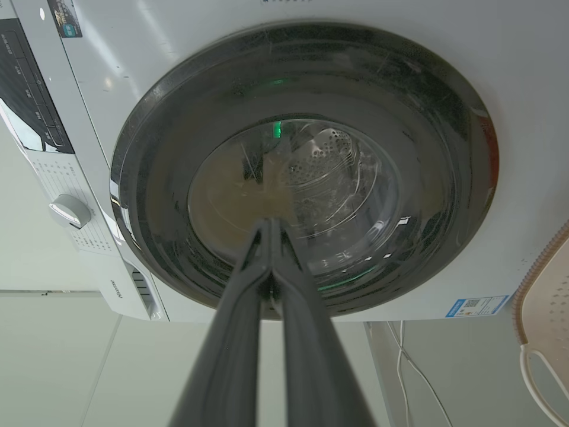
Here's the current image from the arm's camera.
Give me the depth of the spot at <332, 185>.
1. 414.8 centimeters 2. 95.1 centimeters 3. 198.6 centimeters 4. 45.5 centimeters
4
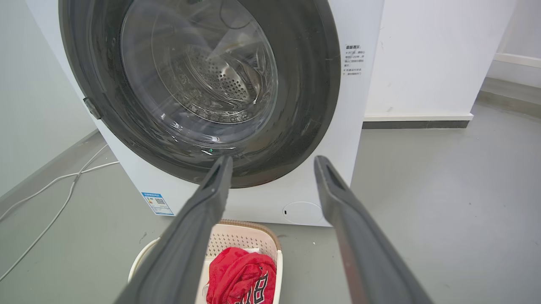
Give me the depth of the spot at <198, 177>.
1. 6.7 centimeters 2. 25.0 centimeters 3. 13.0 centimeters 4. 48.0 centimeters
4
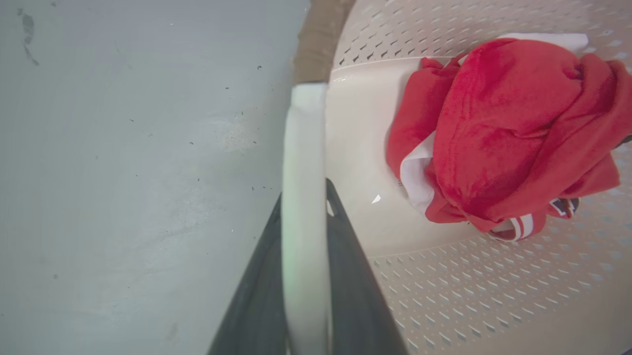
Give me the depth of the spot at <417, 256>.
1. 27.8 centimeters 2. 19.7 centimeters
1
